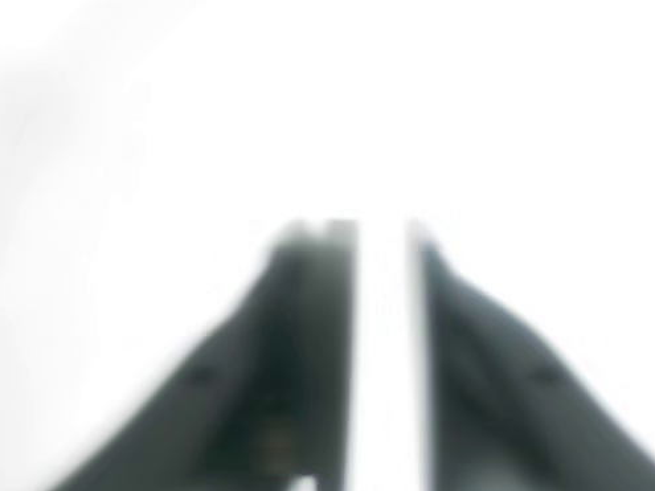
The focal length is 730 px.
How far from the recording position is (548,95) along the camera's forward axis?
348 mm

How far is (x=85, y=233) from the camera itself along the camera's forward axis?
289 millimetres

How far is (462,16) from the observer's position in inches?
13.51

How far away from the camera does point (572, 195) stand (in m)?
0.342

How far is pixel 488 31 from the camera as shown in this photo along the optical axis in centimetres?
34.5

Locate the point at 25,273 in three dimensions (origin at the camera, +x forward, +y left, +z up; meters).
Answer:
(0.280, 0.112, -0.011)

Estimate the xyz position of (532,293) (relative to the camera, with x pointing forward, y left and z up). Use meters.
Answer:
(0.328, -0.095, -0.022)

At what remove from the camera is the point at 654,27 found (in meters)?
0.373

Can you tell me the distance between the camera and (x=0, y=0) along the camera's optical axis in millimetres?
290

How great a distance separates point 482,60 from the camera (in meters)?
0.342

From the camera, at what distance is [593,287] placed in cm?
33.8

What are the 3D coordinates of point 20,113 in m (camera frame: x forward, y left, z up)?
(0.287, 0.115, 0.049)
